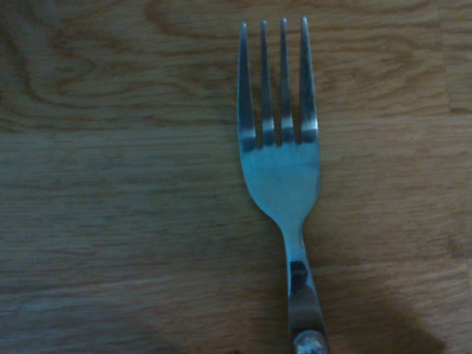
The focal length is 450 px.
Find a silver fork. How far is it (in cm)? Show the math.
Pixel: (281, 173)
Edge pixels: (248, 190), (318, 185)
Apparent span = √((318 - 248)² + (190 - 185)²) = 70 px
True span ≈ 2.3 cm
Distance from the camera = focal length × true span / apparent span = 450 × 2.3 / 70 = 14.8 cm
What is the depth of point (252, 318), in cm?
14.5
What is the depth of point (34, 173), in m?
0.148
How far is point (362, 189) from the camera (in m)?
0.152
